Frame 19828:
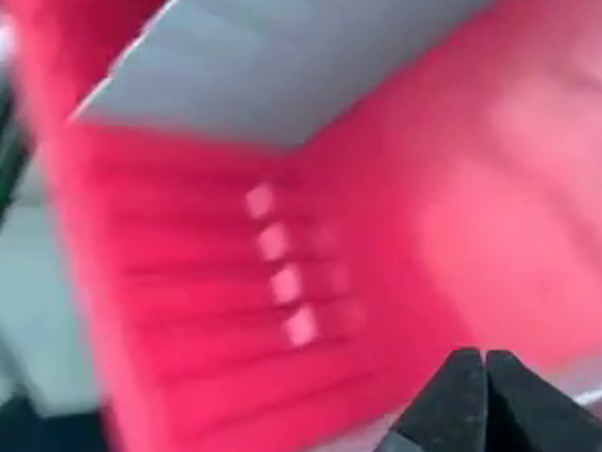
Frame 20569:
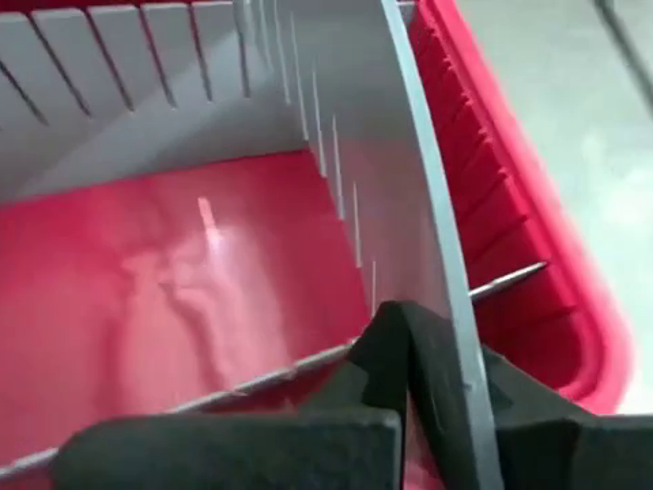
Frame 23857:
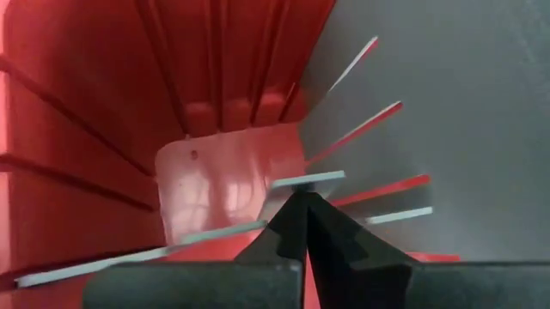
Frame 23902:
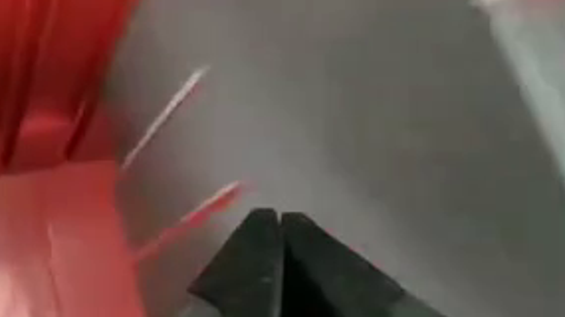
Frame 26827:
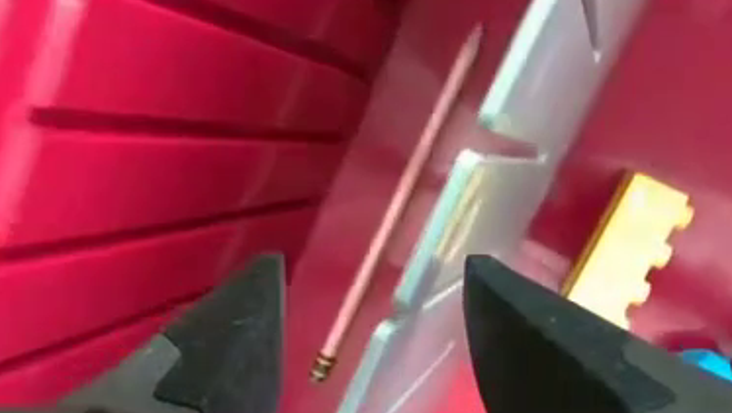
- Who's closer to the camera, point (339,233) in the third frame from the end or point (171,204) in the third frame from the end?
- point (339,233) in the third frame from the end
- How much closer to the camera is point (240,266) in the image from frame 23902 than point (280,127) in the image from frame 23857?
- 206 millimetres
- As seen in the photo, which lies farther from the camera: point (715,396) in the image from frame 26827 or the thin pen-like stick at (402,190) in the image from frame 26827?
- the thin pen-like stick at (402,190) in the image from frame 26827
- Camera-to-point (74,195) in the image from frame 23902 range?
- ~323 millimetres
